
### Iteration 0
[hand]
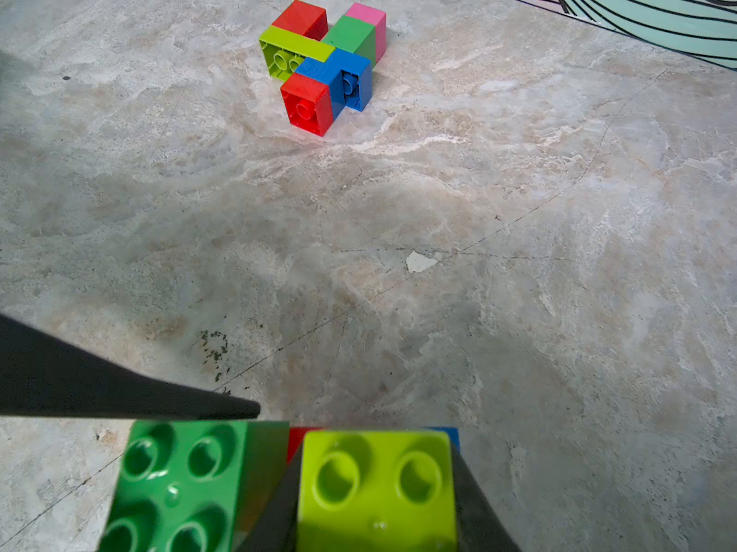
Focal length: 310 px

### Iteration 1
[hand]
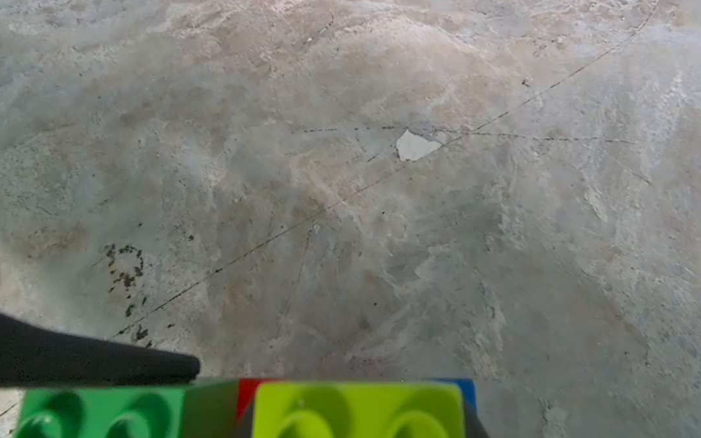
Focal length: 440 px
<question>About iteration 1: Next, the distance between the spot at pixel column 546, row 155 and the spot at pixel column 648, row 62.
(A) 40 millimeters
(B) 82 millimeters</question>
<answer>B</answer>
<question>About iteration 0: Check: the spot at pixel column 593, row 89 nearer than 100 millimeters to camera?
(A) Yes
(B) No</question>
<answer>B</answer>
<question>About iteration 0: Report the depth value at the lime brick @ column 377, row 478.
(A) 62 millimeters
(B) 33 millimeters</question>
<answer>A</answer>
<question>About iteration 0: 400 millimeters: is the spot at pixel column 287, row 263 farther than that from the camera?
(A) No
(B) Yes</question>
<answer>A</answer>
